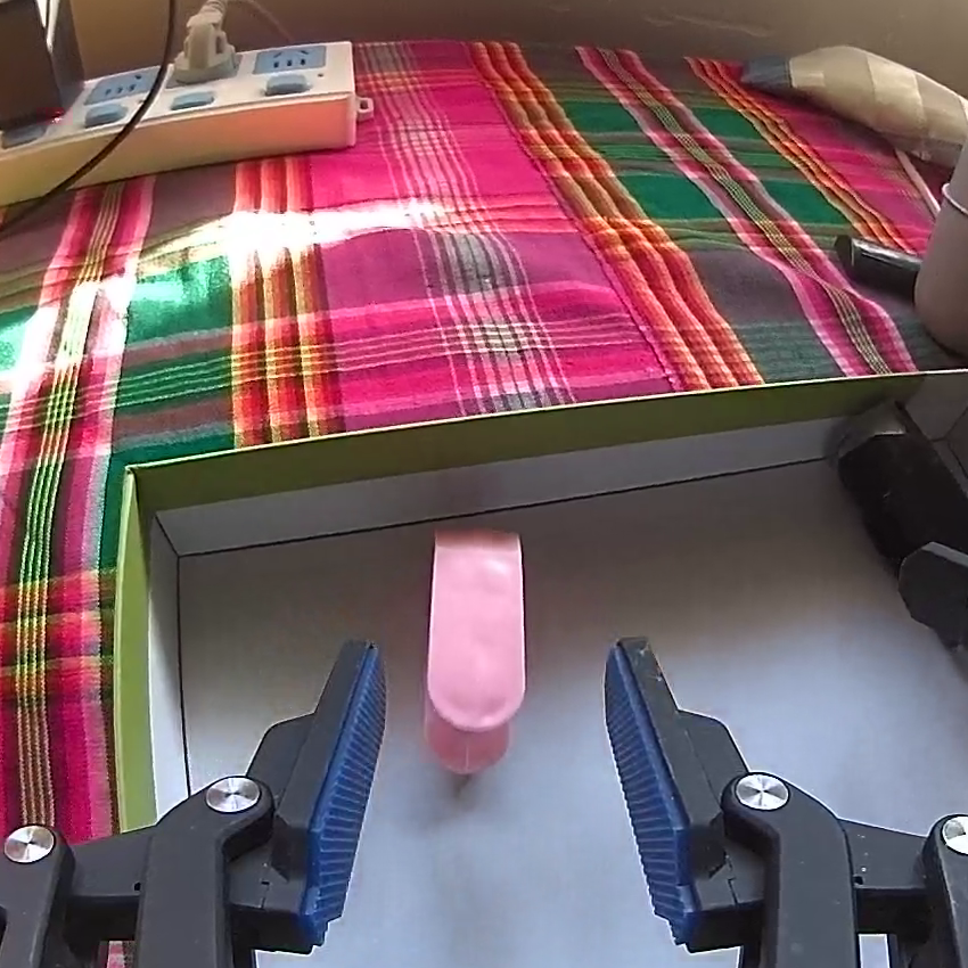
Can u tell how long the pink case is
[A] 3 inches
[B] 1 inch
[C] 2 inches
[C]
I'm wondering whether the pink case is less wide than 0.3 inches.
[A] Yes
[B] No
[B]
